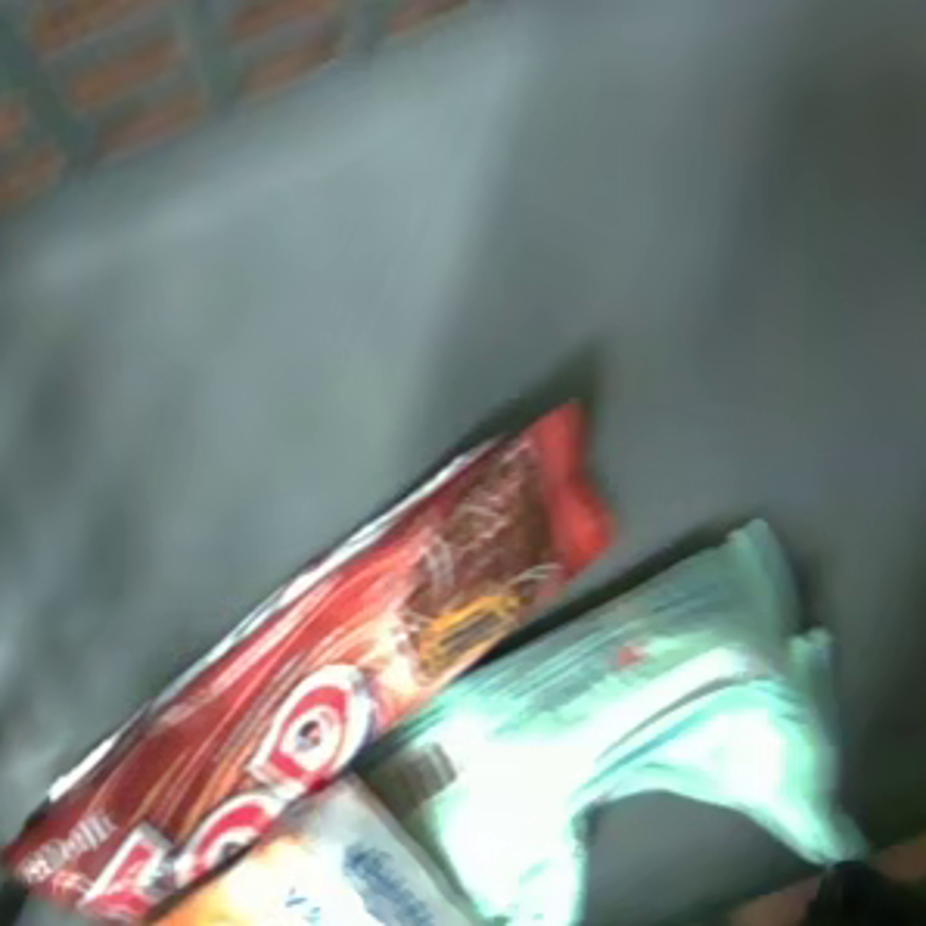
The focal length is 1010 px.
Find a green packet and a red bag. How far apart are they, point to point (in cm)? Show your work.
Green packet: pixel (663, 700), depth ~ 22.0 cm
Red bag: pixel (365, 635), depth ~ 22.9 cm
Gap across the image ~ 6.6 cm
Depth gap = 22.9 - 22.0 = 0.9 cm
Distance = sqrt(gap across the image**2 + depth gap**2) = sqrt(6.6**2 + 0.9**2) = 6.7 cm
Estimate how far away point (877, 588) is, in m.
0.263
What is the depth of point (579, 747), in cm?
22.5
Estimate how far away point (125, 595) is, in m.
0.268
